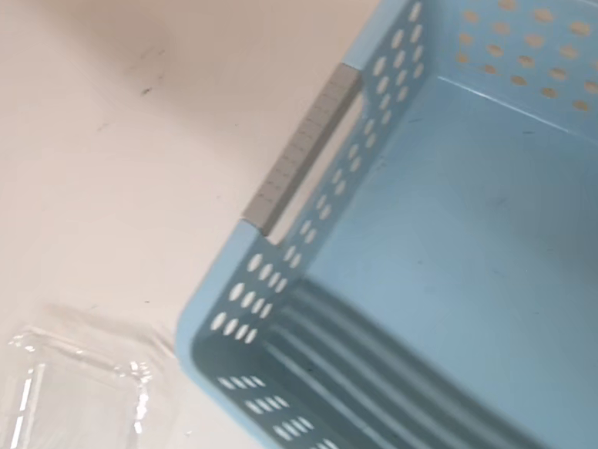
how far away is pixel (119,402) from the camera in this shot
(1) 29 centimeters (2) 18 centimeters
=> (1) 29 centimeters
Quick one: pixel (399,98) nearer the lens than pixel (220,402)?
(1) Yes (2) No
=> (2) No
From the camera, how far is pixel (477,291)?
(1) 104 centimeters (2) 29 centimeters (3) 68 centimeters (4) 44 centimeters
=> (2) 29 centimeters
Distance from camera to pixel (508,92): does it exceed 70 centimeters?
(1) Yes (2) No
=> (2) No
